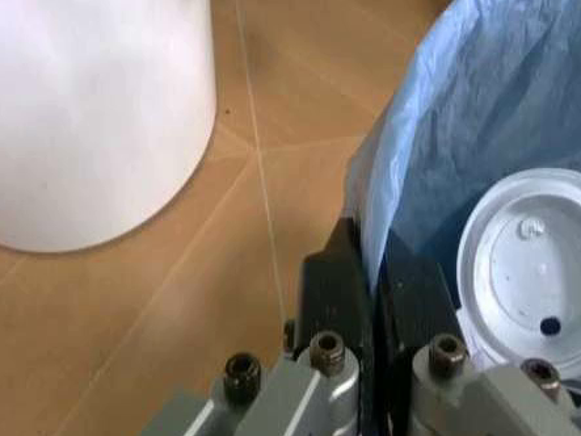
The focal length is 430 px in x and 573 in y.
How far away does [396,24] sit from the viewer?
0.69 meters

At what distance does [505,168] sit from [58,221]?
1.405 ft

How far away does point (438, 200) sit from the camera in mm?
221

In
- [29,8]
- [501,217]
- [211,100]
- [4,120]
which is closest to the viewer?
[501,217]

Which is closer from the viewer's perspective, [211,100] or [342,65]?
[211,100]

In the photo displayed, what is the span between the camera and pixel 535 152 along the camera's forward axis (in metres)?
0.21

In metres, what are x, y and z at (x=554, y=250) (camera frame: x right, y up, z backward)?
(0.144, -0.013, -0.216)

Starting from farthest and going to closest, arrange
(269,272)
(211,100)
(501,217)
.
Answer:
(211,100) → (269,272) → (501,217)

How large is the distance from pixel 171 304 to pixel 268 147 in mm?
200

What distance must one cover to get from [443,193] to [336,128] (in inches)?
15.21

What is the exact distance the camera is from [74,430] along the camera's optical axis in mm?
422

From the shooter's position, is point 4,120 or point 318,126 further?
point 318,126

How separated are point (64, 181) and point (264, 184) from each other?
22.2cm

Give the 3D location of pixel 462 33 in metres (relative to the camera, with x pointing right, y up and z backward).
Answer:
(0.060, 0.048, -0.144)

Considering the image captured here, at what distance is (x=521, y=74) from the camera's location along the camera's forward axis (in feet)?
0.59

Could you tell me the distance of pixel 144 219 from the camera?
511 mm

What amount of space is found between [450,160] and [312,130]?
15.52 inches

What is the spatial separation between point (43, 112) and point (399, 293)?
360mm

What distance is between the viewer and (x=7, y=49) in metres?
0.32

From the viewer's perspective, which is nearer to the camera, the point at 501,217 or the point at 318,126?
the point at 501,217

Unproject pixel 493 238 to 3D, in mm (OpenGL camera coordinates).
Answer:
(113, -8, -224)

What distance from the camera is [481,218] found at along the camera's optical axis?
22.2 cm

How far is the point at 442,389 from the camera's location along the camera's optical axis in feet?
0.27
